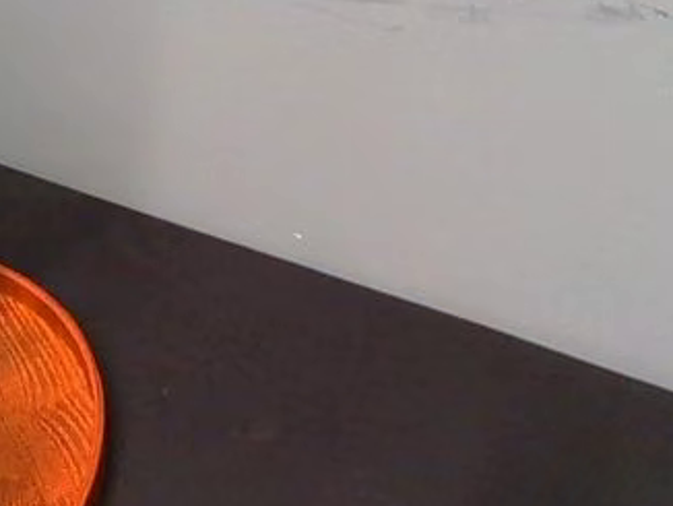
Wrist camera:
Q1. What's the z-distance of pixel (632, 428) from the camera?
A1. approximately 0.370 m

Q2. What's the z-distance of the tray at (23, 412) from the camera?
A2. approximately 0.339 m

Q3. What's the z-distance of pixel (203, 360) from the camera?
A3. approximately 0.389 m

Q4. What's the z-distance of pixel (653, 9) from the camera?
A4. approximately 0.345 m

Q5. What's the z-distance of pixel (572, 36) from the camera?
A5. approximately 0.363 m

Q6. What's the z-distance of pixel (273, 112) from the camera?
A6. approximately 0.450 m

